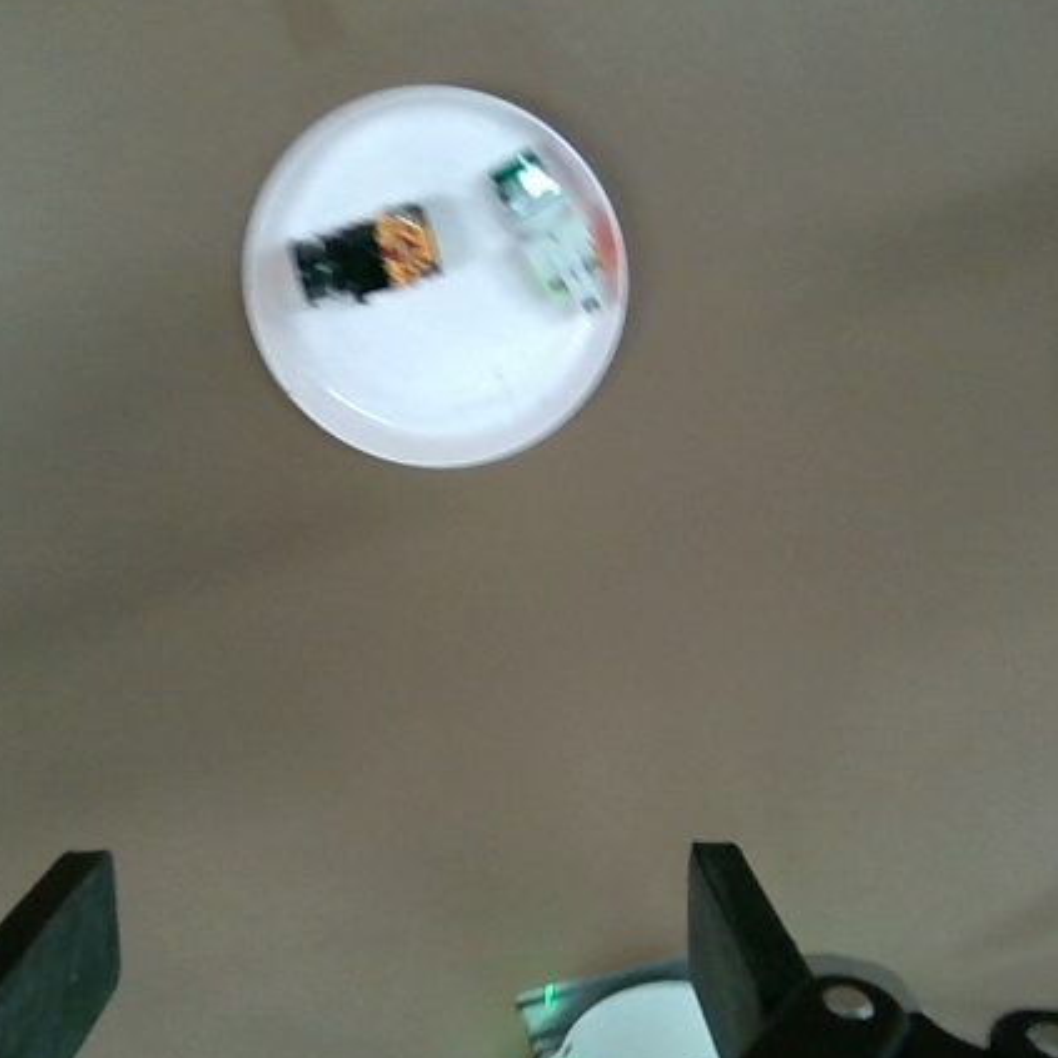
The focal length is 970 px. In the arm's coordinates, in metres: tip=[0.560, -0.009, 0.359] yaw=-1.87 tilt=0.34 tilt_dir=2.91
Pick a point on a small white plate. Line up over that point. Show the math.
Small white plate: pixel (458, 366)
Spot straight below the gripper: (429, 326)
Error right in the picture ≈ 0.014 m
Error up in the picture ≈ -0.022 m
Picture right, in the arm's axes = (cos(yaw), sin(yaw)) = (cos(-1.87), sin(-1.87)) = (-0.295, -0.956)
Picture up, in the arm's axes = (-sin(yaw), cos(yaw)) = (0.956, -0.295)
Move = error right × picture right + error up × picture up = 0.014 × (-0.295, -0.956) + (-0.022) × (0.956, -0.295) = (-0.025, -0.007) m
Target = tip + move = (0.560, -0.009) + (-0.025, -0.007) = (0.535, -0.016) m
Distance to move = √((-0.025)² + (-0.007)²) = 0.026 m
Lined up before the move (within 0.02 m)? 0.026 ≥ 0.02, so no
